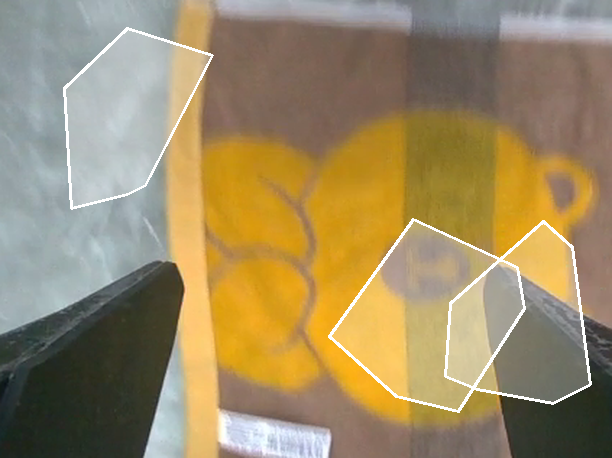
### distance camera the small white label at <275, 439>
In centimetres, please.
approximately 31.1 cm

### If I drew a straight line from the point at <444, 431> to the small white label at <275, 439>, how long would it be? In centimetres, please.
approximately 8.6 cm

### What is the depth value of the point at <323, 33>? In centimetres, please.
approximately 30.7 cm

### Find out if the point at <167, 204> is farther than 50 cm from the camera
no

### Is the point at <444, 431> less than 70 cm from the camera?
yes

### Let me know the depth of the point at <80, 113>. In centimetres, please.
approximately 29.9 cm

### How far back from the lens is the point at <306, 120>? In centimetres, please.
approximately 30.7 cm

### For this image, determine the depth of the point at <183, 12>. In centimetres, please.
approximately 30.1 cm

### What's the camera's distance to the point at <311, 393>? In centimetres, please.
approximately 31.1 cm

